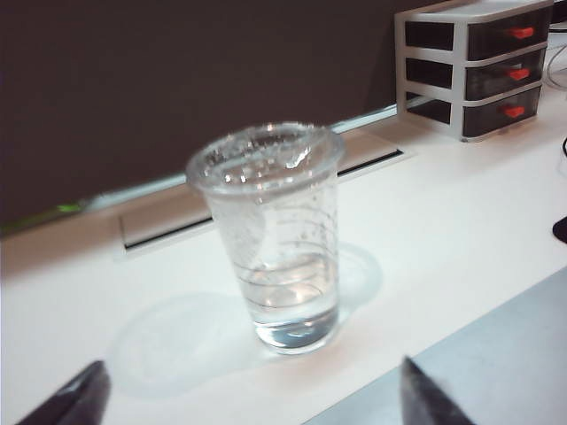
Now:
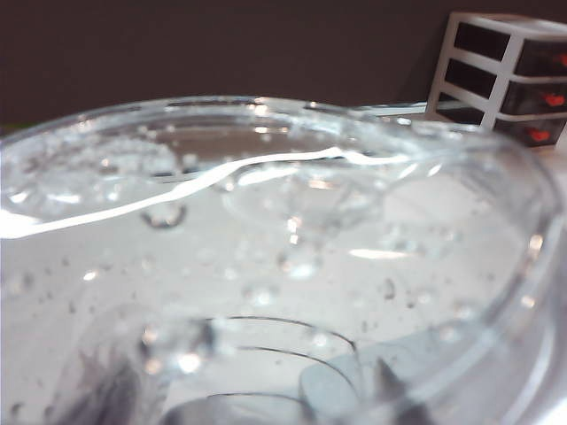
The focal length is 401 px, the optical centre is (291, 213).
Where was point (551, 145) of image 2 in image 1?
[532, 117]
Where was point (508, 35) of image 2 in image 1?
[452, 24]
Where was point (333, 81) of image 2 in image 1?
[296, 109]
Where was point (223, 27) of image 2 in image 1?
[174, 91]
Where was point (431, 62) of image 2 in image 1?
[389, 65]
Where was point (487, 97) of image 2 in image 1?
[449, 88]
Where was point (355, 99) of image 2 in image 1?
[323, 121]
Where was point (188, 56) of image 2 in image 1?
[147, 126]
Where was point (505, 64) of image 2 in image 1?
[457, 52]
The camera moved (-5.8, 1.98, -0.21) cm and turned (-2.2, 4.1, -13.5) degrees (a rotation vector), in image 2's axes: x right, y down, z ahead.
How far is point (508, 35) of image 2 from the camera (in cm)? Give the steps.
Same point in image 1: (452, 24)
Lens distortion: small
With the camera's turn undone = (452, 24) rotated by (2.2, -4.1, 13.5) degrees = (463, 50)
Disparity in x = 463 − 508 = -45 px
Pixels from centre = 463 − 291 = 172 px
Depth = (focal length × move right − pixels from centre × move ahead) ÷ disparity = (401 × (-5.8) − 172 × (-0.21)) ÷ (-45) = (-2325.8 − (-36.12)) ÷ (-45) = -2289.68 ÷ (-45) = 50.9 cm
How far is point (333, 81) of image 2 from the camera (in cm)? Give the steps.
Same point in image 1: (296, 109)
Lens distortion: small
With the camera's turn undone = (296, 109) rotated by (2.2, -4.1, 13.5) degrees = (294, 93)
Disparity in x = 294 − 333 = -39 px
Pixels from centre = 294 − 291 = 3 px
Depth = (focal length × move right − pixels from centre × move ahead) ÷ disparity = (401 × (-5.8) − 3 × (-0.21)) ÷ (-39) = (-2325.8 − (-0.63)) ÷ (-39) = -2325.17 ÷ (-39) = 59.6 cm
